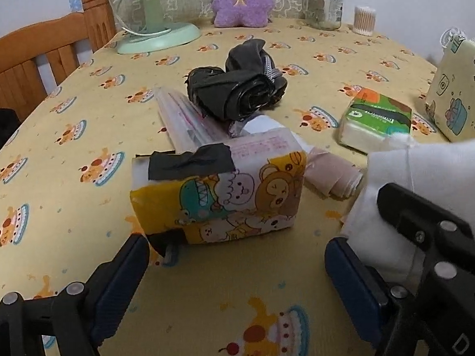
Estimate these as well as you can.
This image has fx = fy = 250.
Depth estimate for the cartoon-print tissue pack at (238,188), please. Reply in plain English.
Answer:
From the look of it, the cartoon-print tissue pack at (238,188) is 0.10 meters from the camera.
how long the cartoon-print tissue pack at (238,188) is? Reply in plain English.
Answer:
The true length of the cartoon-print tissue pack at (238,188), not its pixel size, is 0.07 meters.
